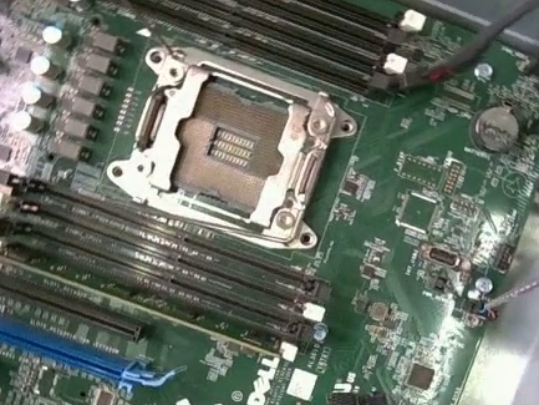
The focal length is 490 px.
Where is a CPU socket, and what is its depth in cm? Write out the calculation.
Location: (233, 140)
Opposite edges: (142, 117), (317, 178)
Size in the image = √((317 - 142)² + (178 - 117)²) = 185 px
True size ≈ 8.6 cm
Depth = focal length · true size / size in the image = 490 · 8.6 / 185 = 22.8 cm
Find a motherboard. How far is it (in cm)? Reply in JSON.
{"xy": [206, 231], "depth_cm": 23.4}
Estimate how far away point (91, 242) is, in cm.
23.1
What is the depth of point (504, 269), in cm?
23.5
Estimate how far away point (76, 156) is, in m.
0.224
